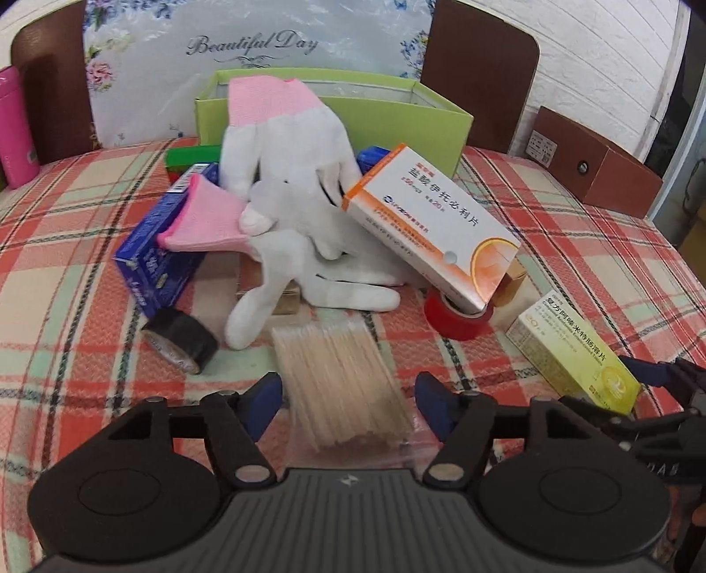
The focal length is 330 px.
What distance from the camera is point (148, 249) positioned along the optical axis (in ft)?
0.509

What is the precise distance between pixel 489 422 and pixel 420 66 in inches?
18.92

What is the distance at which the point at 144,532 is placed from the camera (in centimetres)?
3.7

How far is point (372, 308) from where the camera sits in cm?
20.9

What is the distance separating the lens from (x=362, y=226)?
0.726 ft

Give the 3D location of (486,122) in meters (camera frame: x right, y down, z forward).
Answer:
(0.232, -0.298, 0.462)

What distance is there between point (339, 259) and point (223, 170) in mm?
111

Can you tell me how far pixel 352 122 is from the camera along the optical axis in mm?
275

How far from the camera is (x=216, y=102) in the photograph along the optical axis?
0.748 ft

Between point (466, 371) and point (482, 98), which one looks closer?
point (466, 371)

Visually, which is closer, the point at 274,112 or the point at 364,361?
the point at 364,361

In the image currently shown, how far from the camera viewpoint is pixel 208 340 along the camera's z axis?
15.9 centimetres

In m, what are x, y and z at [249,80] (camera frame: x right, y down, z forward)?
(-0.084, -0.183, 0.222)

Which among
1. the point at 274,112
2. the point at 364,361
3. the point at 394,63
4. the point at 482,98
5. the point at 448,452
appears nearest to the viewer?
the point at 448,452

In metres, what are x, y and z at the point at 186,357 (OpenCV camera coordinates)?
(-0.083, 0.030, 0.151)

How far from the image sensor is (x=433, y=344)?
20.3 centimetres

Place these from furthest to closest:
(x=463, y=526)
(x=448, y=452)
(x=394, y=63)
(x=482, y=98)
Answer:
(x=482, y=98) → (x=394, y=63) → (x=448, y=452) → (x=463, y=526)

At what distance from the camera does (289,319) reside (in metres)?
0.200

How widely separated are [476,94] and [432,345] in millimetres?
445

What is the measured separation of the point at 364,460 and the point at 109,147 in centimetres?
52.1

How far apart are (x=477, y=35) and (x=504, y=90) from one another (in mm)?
109

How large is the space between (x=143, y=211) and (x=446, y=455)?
30.2 centimetres
